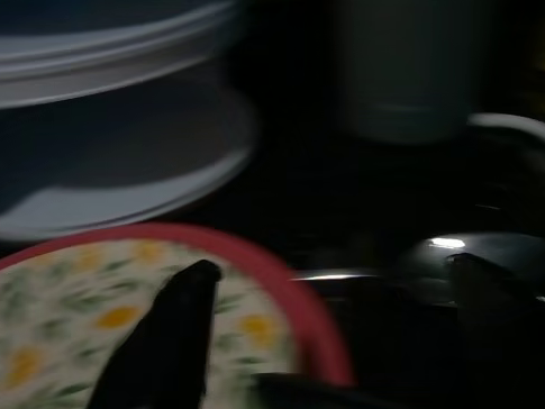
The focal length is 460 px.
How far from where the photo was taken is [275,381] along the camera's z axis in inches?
6.46

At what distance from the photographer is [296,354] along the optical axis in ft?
0.581

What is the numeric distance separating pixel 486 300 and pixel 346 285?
140mm

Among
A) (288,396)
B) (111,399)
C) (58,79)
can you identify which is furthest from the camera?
(58,79)

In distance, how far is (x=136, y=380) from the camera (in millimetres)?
69

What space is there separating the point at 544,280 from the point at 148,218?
21.8cm

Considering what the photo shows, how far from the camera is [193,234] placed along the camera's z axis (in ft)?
0.791

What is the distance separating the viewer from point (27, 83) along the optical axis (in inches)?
8.70

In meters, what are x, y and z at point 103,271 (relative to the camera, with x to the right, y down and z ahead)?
(-0.086, 0.034, 0.234)

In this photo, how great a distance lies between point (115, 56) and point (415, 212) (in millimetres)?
187

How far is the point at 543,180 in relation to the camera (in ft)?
0.964

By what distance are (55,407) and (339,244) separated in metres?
0.154

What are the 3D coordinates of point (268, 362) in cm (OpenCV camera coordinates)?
(-0.2, 6.2, 17.6)

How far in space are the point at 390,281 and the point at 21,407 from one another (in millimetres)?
169

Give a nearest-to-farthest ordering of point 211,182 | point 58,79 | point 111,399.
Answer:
point 111,399, point 58,79, point 211,182

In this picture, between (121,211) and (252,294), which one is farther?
(121,211)

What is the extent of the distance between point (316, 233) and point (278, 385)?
0.378 feet

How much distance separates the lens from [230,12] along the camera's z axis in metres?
0.267

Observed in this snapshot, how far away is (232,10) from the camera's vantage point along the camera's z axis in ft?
0.879

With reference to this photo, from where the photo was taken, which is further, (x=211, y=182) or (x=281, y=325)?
(x=211, y=182)

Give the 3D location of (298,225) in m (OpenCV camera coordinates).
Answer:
(0.015, 0.013, 0.271)

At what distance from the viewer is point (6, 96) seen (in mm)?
221

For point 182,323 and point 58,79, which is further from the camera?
point 58,79
